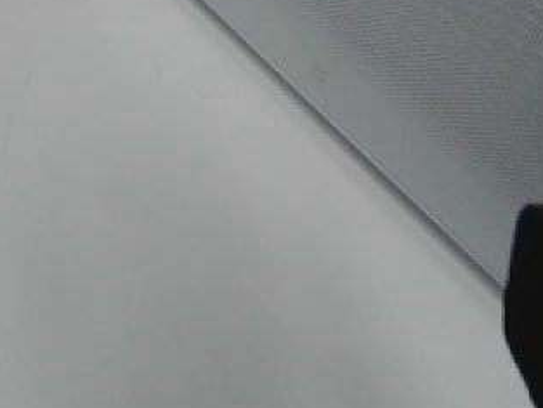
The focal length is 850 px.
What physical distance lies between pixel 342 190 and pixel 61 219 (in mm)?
139

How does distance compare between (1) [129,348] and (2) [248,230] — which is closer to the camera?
(1) [129,348]

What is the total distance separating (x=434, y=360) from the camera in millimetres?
389

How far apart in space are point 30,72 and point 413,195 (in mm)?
214

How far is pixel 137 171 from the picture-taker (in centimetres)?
42.9

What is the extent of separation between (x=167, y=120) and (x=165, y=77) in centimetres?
3.1

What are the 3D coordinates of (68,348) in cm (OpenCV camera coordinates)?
(-8.8, 6.2, 37.5)

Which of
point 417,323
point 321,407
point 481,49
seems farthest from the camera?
point 417,323

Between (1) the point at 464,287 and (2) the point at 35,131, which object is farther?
(2) the point at 35,131

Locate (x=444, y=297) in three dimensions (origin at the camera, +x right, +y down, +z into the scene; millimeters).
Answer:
(77, 41, 406)

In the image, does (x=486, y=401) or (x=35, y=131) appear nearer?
(x=486, y=401)

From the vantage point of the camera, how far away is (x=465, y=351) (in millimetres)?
392

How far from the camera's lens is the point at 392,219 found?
0.43 meters

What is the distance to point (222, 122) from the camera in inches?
17.71

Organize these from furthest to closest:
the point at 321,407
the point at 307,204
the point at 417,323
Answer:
the point at 307,204 > the point at 417,323 > the point at 321,407

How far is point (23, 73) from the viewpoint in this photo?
458 mm

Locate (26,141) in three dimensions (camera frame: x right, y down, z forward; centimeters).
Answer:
(-12.6, -3.2, 43.3)

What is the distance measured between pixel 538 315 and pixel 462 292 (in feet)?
0.95

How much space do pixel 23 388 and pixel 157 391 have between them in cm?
5.6

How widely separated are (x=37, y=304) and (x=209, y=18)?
0.20 meters

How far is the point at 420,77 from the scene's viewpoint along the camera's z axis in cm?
37.4

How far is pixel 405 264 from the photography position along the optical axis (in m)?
0.41

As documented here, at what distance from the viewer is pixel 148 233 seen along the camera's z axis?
409mm
